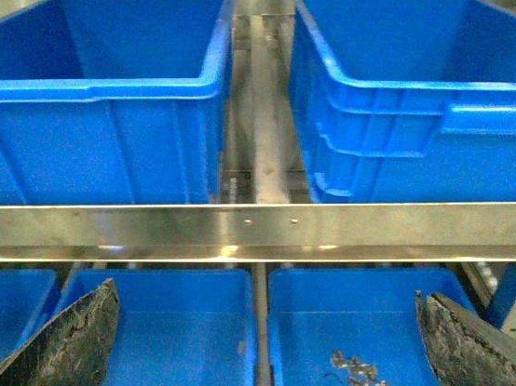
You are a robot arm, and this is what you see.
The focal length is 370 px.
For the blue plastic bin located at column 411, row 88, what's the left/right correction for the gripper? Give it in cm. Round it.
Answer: right: 16 cm
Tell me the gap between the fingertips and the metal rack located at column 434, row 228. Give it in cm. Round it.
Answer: 37 cm
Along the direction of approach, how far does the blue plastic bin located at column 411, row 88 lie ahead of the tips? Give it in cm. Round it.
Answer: 30 cm
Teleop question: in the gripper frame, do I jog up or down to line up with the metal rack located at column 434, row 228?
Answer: down
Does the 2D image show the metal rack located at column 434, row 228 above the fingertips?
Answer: yes
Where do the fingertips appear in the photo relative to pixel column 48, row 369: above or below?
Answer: above
